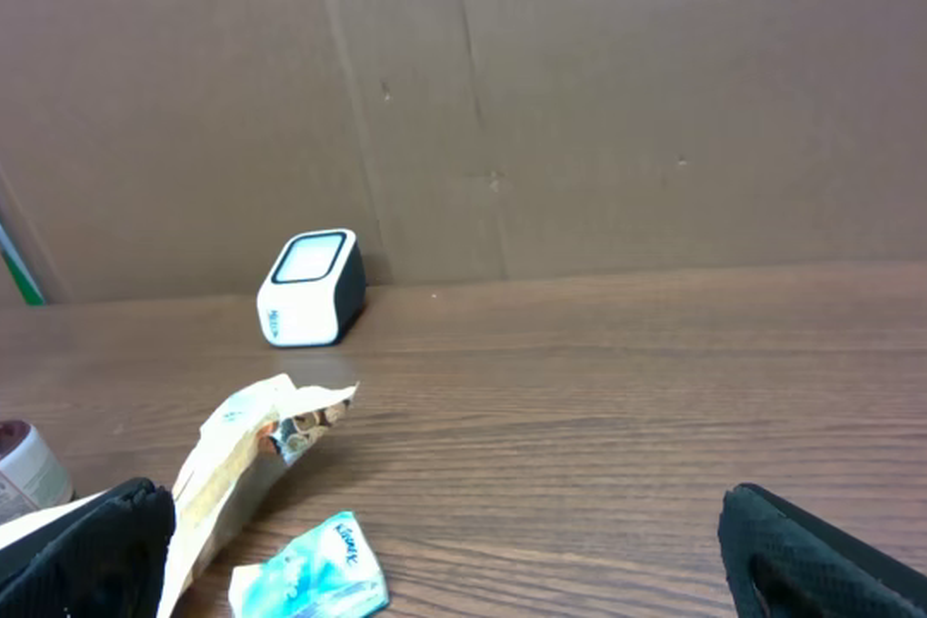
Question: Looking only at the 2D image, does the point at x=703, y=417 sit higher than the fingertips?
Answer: yes

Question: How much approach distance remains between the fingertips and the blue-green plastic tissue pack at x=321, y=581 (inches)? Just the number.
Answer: 5

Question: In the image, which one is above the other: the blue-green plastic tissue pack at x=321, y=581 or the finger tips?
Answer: the finger tips

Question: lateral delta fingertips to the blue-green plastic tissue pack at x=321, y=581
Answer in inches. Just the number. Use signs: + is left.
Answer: 3

